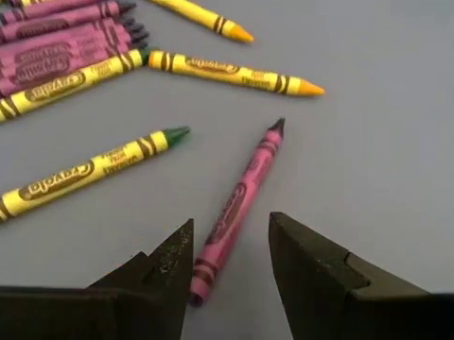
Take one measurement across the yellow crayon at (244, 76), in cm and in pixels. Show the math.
Real size ~ 9.1 cm
Edge pixels: (150, 58), (323, 92)
Apparent size = sqrt((323 - 150)**2 + (92 - 58)**2) = 176 px
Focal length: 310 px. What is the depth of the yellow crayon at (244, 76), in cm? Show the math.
Distance from the camera = focal length * real size / apparent size = 310 * 9.1 / 176 = 16.0 cm
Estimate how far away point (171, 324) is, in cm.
6.8
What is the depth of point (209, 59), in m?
0.170
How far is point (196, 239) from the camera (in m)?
0.114
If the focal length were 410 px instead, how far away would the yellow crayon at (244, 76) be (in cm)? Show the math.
Distance from the camera = focal length * real size / apparent size = 410 * 9.1 / 176 = 21.2 cm
